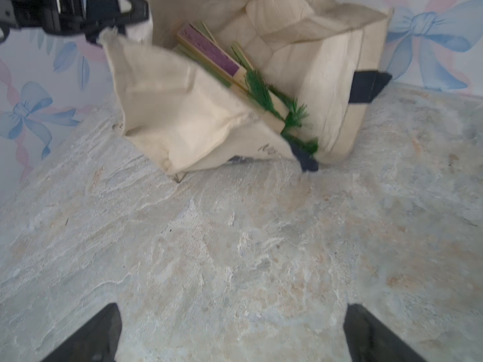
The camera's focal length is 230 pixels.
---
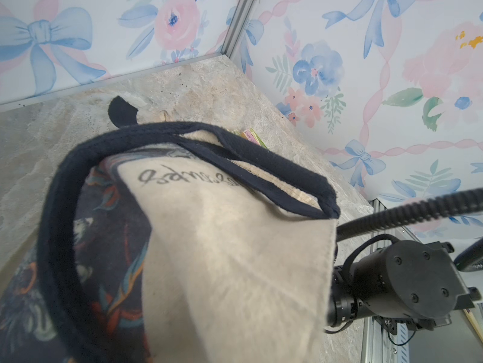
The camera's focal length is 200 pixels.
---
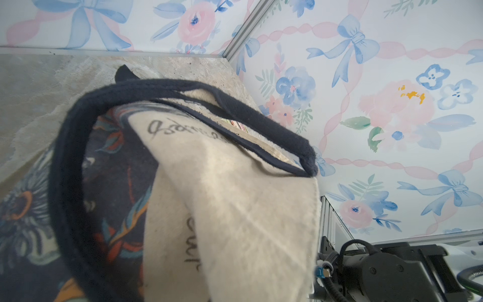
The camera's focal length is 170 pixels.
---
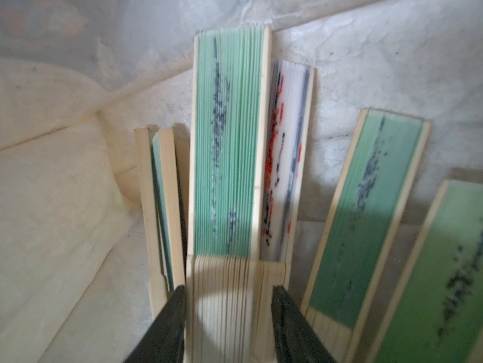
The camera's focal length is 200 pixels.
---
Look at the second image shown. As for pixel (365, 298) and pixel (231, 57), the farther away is pixel (231, 57).
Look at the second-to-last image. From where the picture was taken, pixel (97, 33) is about 317 mm away.
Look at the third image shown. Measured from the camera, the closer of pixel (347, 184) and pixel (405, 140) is pixel (405, 140).
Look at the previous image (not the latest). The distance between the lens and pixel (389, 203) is 646 mm.
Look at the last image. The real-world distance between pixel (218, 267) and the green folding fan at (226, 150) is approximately 49 mm.
